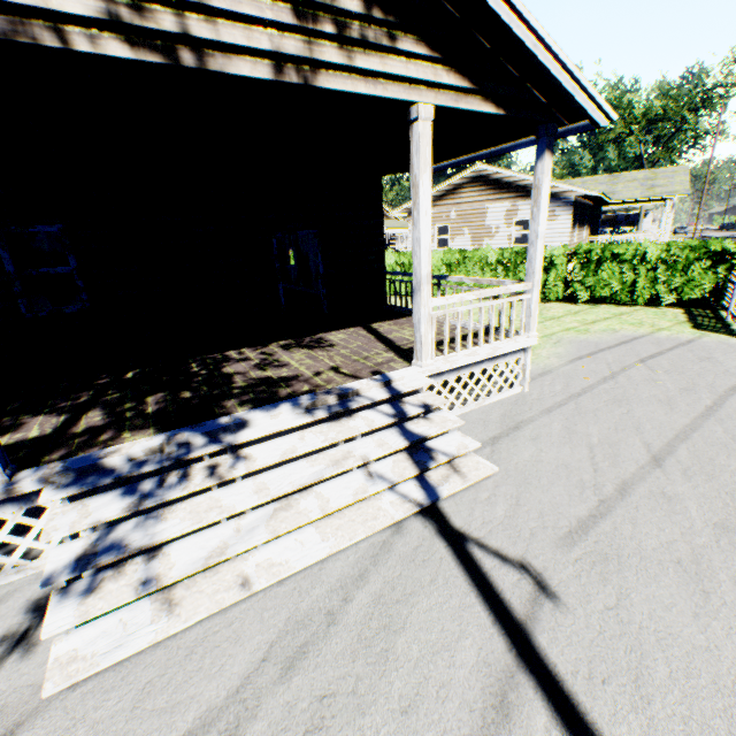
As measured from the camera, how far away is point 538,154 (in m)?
5.89

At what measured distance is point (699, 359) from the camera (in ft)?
27.0

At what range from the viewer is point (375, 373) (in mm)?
5750

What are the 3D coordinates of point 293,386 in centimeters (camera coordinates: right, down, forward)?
(-109, 28, 541)

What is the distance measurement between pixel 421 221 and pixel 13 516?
5.53 m

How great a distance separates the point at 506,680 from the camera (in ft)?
8.52

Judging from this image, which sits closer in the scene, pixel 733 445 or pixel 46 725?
pixel 46 725

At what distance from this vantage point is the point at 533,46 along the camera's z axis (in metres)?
4.50

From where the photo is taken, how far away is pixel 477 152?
7.45 meters

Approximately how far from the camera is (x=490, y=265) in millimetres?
15992

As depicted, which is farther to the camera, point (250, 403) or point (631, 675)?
point (250, 403)

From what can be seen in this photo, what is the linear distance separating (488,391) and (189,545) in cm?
570

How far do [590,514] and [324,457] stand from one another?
3.01 meters

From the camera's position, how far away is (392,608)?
3.14 meters

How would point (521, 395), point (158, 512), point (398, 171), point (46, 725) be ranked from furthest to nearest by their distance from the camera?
point (398, 171)
point (521, 395)
point (158, 512)
point (46, 725)

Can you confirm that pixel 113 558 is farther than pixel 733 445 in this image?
No

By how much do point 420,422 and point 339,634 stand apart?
2.65 m

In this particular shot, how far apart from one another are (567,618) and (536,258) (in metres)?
5.31

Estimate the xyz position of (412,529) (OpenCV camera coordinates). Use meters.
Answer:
(0.48, 1.75, 3.98)

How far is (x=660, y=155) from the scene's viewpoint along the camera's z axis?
148ft

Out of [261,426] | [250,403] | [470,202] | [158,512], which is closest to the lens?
[158,512]

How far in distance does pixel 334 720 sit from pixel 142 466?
273 cm

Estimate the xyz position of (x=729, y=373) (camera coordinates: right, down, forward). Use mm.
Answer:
(7290, 104, 7418)
